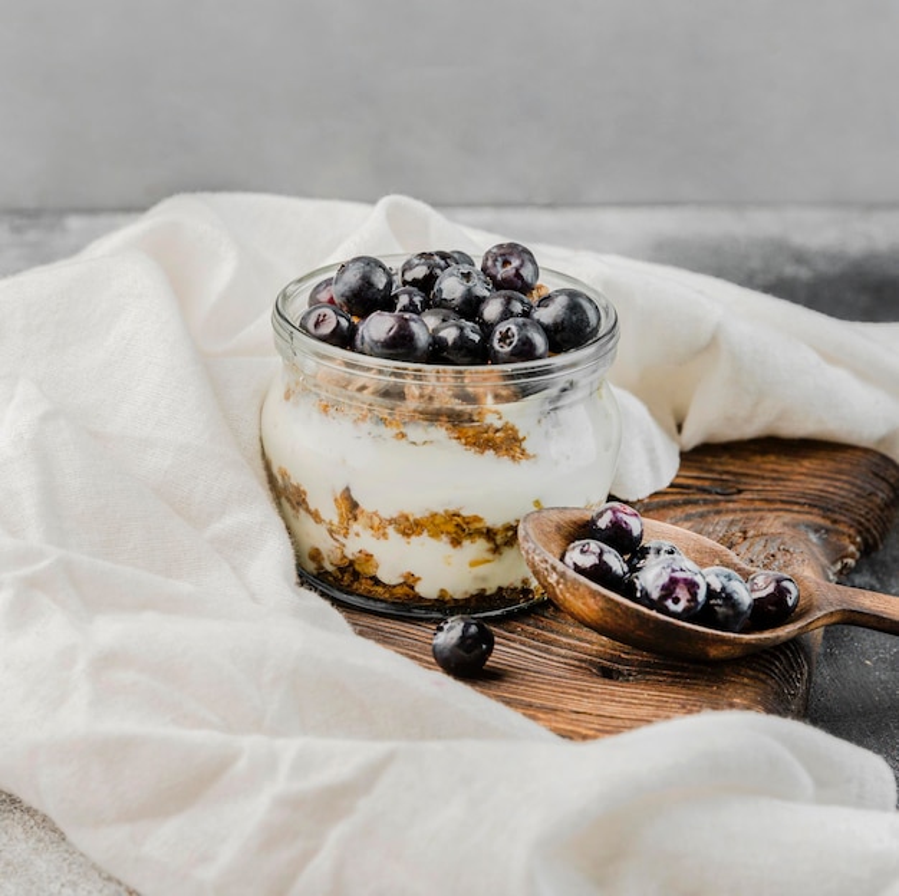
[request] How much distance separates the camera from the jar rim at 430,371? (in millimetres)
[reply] 386
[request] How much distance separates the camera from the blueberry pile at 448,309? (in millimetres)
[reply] 404
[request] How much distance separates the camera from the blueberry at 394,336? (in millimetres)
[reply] 386
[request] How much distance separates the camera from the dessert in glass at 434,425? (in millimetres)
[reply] 393
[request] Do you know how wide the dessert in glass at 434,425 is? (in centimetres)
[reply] 7.9
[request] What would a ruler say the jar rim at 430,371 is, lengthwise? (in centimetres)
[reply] 7.4
